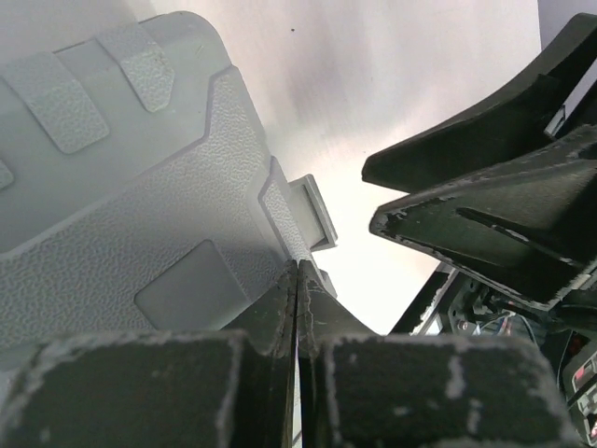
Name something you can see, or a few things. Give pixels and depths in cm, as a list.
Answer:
- textured lid [140,215]: 10.6 cm

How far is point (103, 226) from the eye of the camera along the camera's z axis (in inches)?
3.92

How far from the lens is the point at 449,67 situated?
12.24 inches

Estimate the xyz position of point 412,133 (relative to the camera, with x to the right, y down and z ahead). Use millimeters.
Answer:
(87, -71, 284)

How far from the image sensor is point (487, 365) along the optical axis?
3.2cm

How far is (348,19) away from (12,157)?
0.662 feet

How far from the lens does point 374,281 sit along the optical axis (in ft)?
0.892

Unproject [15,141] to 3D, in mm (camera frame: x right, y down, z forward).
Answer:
(-70, -20, 88)

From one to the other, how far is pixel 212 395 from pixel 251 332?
0.048 meters

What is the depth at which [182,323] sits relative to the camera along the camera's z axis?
4.65 inches

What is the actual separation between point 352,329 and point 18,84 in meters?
0.098

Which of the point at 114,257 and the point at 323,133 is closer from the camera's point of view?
the point at 114,257

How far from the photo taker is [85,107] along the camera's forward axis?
0.313 ft

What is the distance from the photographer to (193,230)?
0.118 meters

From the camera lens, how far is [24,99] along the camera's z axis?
87mm

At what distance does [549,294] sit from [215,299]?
0.435 ft

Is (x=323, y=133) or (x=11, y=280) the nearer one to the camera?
(x=11, y=280)

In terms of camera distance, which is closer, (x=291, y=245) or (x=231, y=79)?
(x=231, y=79)
